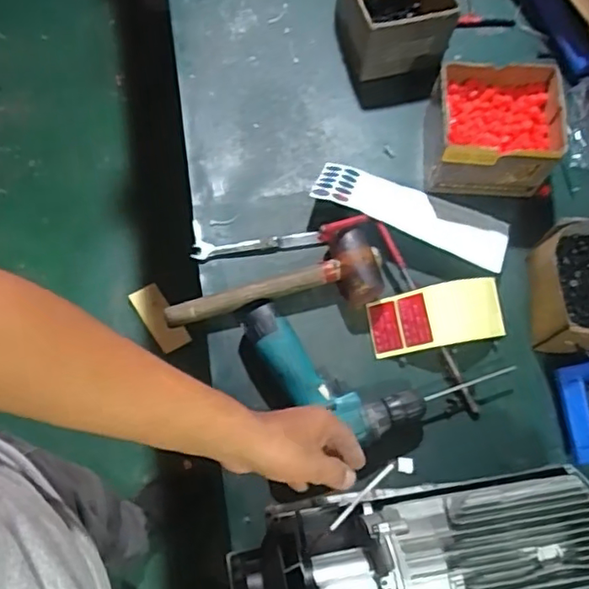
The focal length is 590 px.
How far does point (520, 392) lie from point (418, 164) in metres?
0.34

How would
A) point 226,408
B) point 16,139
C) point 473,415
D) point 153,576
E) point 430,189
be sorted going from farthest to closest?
point 16,139, point 153,576, point 430,189, point 473,415, point 226,408

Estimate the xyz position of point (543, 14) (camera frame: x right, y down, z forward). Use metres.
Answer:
(0.367, -0.412, 0.923)

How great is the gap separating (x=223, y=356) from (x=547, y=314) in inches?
15.46

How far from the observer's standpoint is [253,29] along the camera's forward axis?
940 mm

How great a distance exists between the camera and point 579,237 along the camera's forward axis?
0.75 meters

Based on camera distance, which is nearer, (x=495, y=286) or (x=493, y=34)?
(x=495, y=286)

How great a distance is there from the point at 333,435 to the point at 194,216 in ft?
1.30

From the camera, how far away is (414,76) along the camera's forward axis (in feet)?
2.96

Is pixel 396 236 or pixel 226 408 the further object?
pixel 396 236

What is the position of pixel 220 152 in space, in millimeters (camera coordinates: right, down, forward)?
(-107, -202, 850)

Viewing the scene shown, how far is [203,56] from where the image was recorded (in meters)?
0.91

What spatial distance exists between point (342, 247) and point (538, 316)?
0.25 meters

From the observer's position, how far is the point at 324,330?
765 mm

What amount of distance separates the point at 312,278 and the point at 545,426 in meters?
0.34

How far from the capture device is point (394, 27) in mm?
816

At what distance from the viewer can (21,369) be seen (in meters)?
0.37

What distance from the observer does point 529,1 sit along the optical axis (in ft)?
3.08

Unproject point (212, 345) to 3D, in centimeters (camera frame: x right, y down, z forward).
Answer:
(-10.4, 6.5, 74.2)

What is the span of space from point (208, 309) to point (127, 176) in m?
0.97

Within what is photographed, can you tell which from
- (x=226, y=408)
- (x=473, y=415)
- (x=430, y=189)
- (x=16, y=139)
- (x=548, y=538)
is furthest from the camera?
(x=16, y=139)

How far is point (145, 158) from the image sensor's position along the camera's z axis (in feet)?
5.20
